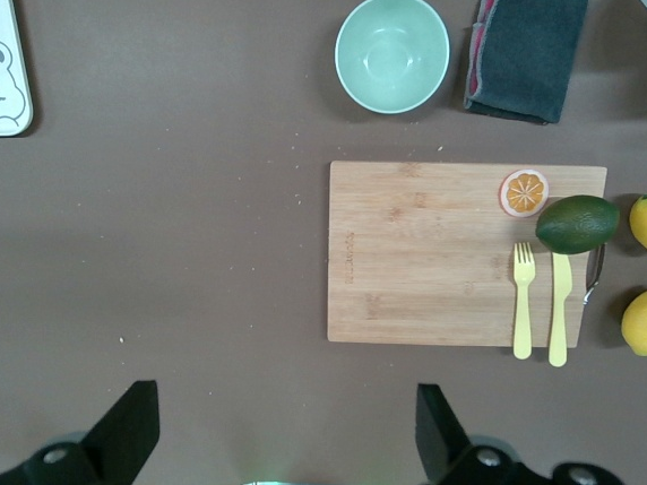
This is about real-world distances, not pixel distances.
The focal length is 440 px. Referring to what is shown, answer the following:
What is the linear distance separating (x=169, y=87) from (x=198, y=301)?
0.913 feet

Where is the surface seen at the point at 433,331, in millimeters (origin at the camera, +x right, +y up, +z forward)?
(145, -117, 578)

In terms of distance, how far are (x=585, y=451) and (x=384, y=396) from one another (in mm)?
300

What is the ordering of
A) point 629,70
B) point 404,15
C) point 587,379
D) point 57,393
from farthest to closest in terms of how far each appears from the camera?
point 57,393
point 587,379
point 629,70
point 404,15

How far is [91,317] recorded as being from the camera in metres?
0.61

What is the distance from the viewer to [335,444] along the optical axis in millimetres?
644

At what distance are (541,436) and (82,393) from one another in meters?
0.67

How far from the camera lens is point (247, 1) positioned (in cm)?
49.9

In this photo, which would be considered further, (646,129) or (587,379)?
(587,379)

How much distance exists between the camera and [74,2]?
0.51m

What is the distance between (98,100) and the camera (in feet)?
1.75

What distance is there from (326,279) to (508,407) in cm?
31.6

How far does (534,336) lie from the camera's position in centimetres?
57.4

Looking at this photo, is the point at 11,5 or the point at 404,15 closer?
the point at 404,15

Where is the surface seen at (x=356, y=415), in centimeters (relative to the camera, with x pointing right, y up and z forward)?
(4.8, -24.8, 63.0)

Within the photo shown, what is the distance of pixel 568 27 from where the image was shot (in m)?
0.48

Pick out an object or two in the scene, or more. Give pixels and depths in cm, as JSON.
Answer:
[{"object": "yellow fork", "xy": [524, 302], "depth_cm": 55.8}, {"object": "avocado", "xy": [577, 224], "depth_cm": 47.4}, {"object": "green bowl", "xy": [393, 51], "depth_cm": 49.1}, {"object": "dark cloth", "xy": [528, 46], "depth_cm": 47.8}]

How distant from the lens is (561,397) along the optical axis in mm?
607
